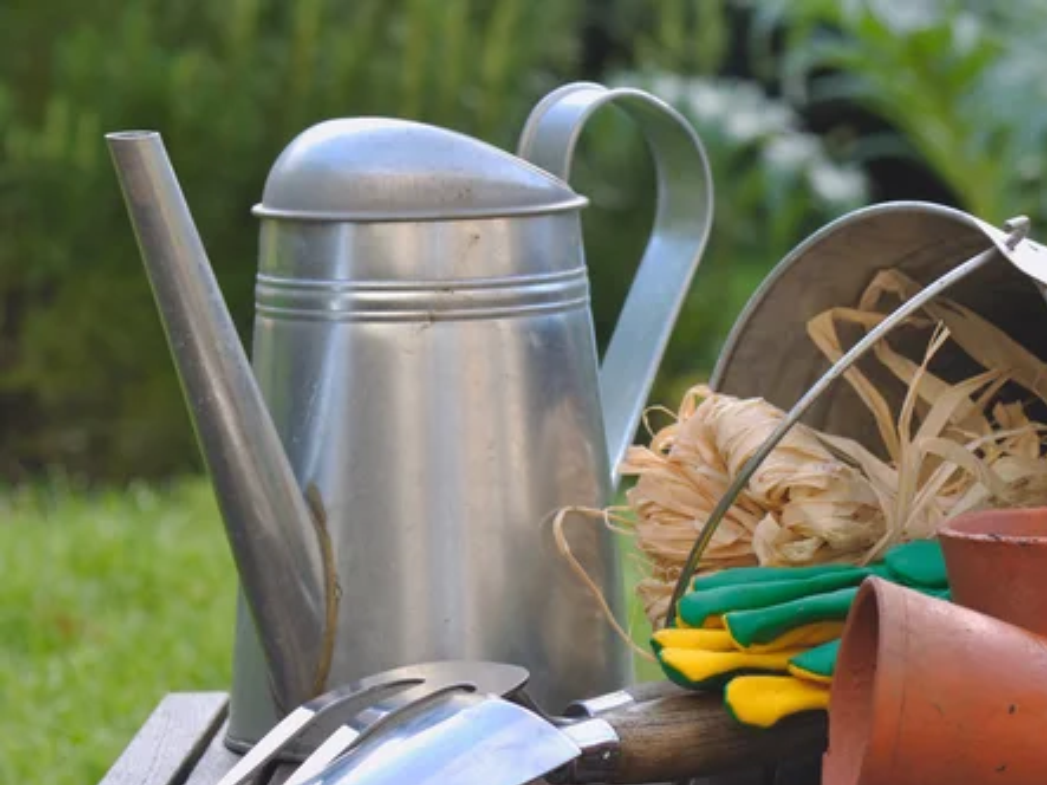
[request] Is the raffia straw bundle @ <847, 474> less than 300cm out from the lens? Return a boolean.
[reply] True
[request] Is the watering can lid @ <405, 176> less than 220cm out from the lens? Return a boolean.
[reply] True
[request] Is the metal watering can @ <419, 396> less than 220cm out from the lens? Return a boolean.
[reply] True
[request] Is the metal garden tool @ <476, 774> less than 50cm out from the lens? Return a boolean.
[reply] False
